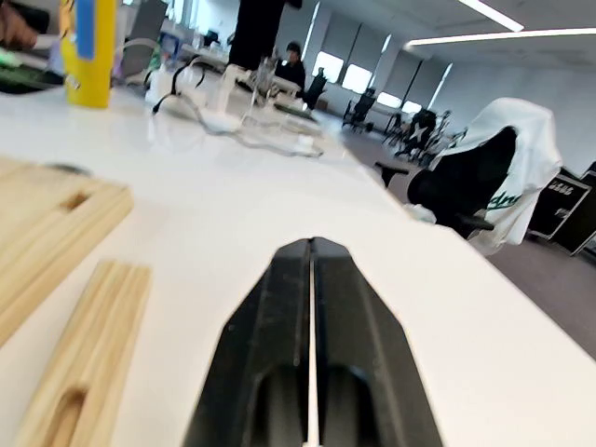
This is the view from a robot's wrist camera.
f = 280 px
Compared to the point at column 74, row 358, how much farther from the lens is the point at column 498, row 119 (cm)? Around 116.4 cm.
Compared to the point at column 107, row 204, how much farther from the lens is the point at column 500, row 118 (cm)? Around 103.5 cm.
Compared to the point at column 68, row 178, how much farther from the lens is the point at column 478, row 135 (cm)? Around 111.1 cm.
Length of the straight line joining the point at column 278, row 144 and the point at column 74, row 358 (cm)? Around 70.6 cm.
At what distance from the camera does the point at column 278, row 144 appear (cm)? Around 77.3 cm.
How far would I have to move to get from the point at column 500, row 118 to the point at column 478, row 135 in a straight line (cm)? Around 11.2 cm.
